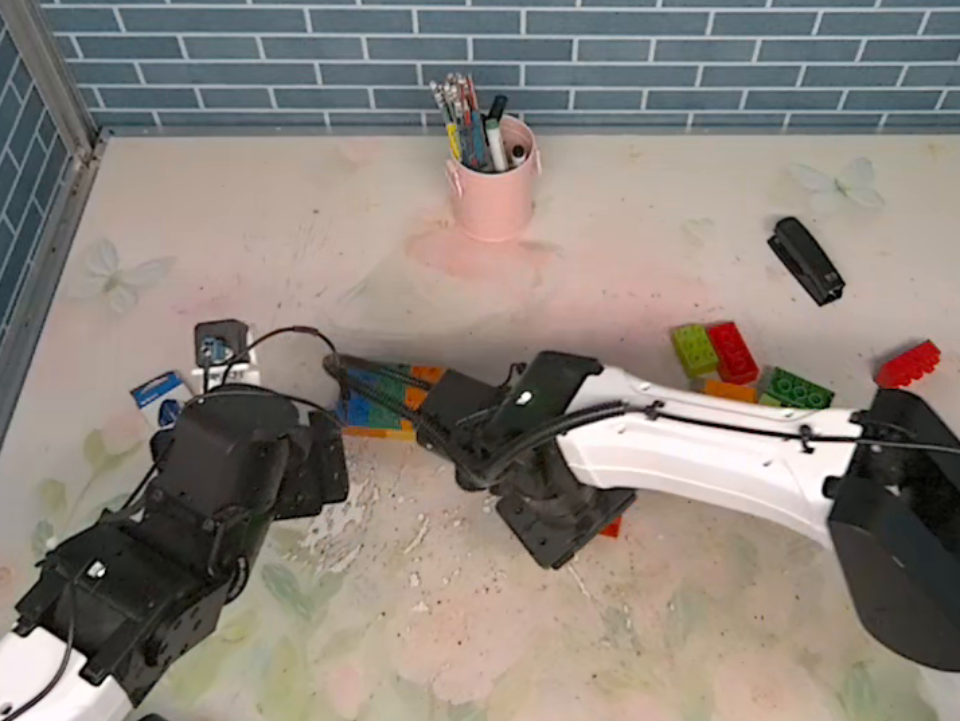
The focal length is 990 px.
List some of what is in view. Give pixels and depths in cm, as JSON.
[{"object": "black stapler", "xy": [822, 283], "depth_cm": 106.7}, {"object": "pink pen cup", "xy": [494, 205], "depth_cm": 108.9}, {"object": "pens in cup", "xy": [486, 151], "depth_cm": 106.9}]
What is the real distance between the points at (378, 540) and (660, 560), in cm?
25.8
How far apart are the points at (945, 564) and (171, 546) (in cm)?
42.1
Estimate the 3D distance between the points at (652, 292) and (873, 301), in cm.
24.3
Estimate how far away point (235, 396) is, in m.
0.594
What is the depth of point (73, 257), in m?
1.113
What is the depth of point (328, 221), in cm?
114.1
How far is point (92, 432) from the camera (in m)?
0.976
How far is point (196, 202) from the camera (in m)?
1.166
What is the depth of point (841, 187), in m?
1.189
